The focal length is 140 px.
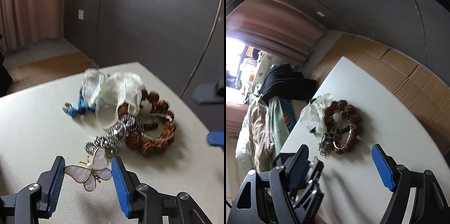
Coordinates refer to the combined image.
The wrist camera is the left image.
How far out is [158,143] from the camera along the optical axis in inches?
6.02

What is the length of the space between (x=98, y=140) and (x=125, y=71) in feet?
0.537

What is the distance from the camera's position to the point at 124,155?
0.155 metres

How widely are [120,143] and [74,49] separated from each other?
1.322m

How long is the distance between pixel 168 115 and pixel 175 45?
1.628 ft

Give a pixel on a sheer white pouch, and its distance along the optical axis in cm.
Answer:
(114, 96), 18.2 cm

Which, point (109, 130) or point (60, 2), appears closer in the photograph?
point (109, 130)

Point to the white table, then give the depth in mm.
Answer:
(40, 138), 147 mm

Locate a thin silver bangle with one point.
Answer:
(159, 115)

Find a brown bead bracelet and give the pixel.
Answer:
(158, 128)

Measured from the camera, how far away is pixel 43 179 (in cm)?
7.5

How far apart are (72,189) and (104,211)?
1.48 inches

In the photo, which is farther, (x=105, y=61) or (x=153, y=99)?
(x=105, y=61)

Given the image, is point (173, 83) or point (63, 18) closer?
point (173, 83)

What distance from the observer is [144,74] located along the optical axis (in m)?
0.273

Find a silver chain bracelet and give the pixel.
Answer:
(116, 134)

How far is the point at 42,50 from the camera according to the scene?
1.191 meters

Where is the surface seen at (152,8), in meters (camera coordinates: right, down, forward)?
(0.213, -0.483, 0.529)

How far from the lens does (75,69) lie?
1.024 metres

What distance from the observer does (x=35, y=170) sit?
121 mm

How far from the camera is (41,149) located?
13.8 centimetres

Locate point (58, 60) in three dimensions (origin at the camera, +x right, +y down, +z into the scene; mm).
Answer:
(-439, -449, 1095)
